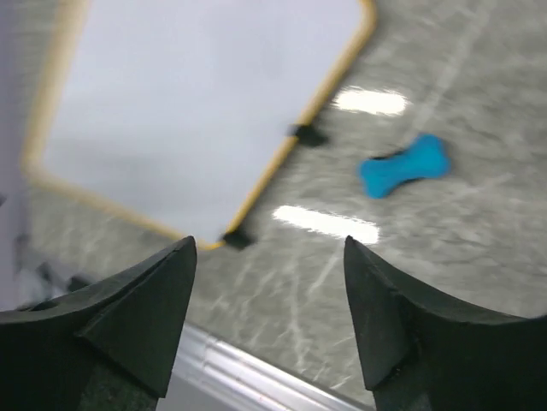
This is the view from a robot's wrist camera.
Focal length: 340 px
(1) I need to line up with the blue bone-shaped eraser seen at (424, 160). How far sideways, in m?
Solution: right: 0.123 m
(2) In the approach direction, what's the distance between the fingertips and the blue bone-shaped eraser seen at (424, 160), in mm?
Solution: ~124 mm
